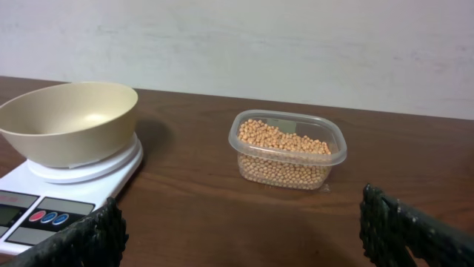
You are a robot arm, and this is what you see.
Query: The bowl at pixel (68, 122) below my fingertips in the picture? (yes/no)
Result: No
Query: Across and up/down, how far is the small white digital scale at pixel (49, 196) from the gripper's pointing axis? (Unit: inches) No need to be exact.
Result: 9 inches left; 5 inches down
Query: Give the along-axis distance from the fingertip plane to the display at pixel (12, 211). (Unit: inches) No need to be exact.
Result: ~5 inches
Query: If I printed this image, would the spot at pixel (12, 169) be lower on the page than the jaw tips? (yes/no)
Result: No
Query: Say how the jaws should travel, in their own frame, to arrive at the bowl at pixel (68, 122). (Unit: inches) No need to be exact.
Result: 11 inches left; 3 inches down; 11 inches forward
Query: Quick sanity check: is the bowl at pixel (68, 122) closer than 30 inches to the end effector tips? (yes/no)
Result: Yes
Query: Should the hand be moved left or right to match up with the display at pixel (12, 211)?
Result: Left
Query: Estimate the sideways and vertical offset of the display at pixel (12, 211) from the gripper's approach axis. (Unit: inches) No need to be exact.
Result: 10 inches left; 5 inches down
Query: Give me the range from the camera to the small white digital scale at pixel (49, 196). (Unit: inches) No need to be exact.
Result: ~11 inches
